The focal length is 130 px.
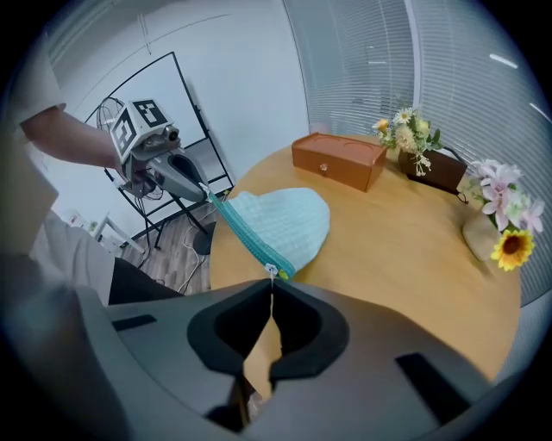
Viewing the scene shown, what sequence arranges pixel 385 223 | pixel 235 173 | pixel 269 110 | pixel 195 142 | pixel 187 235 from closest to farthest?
pixel 385 223 < pixel 195 142 < pixel 269 110 < pixel 187 235 < pixel 235 173

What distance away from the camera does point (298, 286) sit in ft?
0.30

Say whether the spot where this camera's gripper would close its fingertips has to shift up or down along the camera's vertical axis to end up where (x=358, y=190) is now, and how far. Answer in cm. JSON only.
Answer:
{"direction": "up", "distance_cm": 12.0}

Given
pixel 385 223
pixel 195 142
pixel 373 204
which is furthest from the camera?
pixel 195 142

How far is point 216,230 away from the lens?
0.30 m

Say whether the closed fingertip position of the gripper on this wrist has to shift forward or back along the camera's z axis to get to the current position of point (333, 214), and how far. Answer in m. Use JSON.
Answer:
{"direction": "forward", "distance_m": 0.152}

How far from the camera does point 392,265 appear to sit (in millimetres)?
162

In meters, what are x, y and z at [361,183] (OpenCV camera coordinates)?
(0.208, -0.082, 0.271)

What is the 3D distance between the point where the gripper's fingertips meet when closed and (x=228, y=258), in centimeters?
16.2

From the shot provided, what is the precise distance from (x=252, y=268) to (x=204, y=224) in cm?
155.1

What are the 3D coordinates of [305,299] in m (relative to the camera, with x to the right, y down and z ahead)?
(0.020, 0.051, 0.073)

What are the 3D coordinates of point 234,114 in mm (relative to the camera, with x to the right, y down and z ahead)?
(-443, -1142, 1181)

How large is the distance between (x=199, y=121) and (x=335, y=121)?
125.5cm

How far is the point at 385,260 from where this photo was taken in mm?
171

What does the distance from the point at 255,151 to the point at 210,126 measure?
62.6cm

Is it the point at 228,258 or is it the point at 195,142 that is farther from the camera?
the point at 195,142

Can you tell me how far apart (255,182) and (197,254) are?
1204 mm

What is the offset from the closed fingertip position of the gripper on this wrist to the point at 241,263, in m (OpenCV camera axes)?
(-0.053, 0.032, 0.122)

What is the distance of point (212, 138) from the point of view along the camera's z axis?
1283mm

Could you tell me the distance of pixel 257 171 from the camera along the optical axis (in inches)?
18.08

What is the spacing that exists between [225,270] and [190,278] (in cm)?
117.1

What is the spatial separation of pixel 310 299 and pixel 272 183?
0.34 m

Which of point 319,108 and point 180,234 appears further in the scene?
point 180,234

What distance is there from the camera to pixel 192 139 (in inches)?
41.30

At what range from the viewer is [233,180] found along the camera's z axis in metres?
1.74

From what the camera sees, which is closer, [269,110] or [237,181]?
[269,110]

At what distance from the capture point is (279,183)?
1.225 ft
